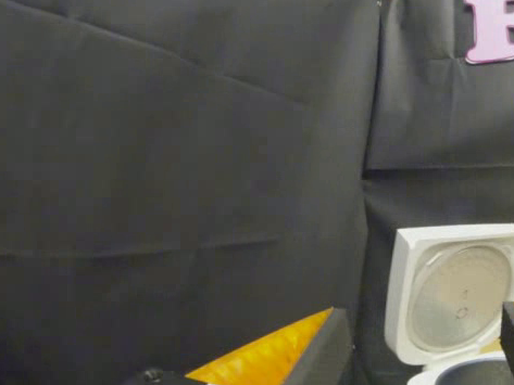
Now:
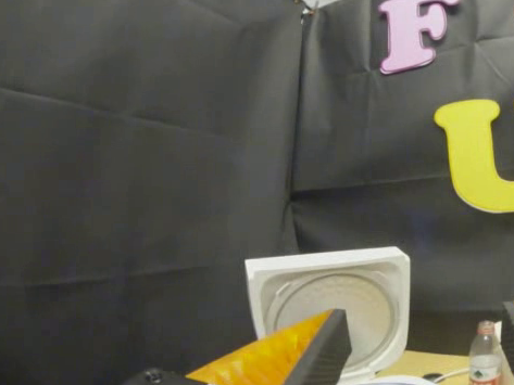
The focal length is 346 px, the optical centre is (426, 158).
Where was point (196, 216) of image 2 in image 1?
[275, 186]
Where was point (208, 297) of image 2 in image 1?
[277, 272]
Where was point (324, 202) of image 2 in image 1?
[399, 182]
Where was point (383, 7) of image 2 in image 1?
out of view
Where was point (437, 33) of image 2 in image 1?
out of view
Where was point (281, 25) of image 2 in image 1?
[361, 5]
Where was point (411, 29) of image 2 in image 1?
[497, 24]
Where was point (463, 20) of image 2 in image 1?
out of view
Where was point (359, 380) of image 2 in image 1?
[467, 356]
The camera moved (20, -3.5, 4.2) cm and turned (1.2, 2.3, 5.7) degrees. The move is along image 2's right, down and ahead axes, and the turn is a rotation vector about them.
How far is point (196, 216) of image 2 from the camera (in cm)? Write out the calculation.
Same point in image 1: (275, 186)
Lens distortion: too large to triangulate
Estimated depth ≈ 74.6 cm
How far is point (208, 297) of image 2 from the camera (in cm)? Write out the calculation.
Same point in image 1: (277, 272)
Lens distortion: too large to triangulate
Estimated depth ≈ 70.8 cm
